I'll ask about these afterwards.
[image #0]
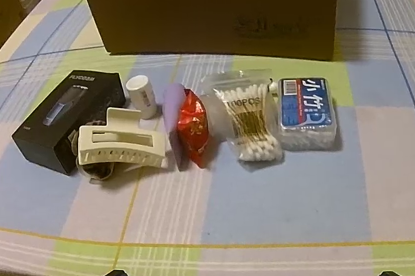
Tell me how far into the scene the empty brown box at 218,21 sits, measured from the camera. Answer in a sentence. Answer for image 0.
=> The distance from the camera to the empty brown box at 218,21 is 0.443 m.
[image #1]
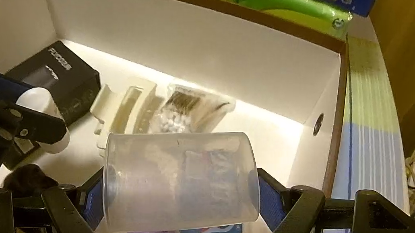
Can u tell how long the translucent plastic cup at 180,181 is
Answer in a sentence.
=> The maximum extent of the translucent plastic cup at 180,181 is roughly 0.064 m.
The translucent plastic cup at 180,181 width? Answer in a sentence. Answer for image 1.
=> In reality, the translucent plastic cup at 180,181 is 0.043 m wide.
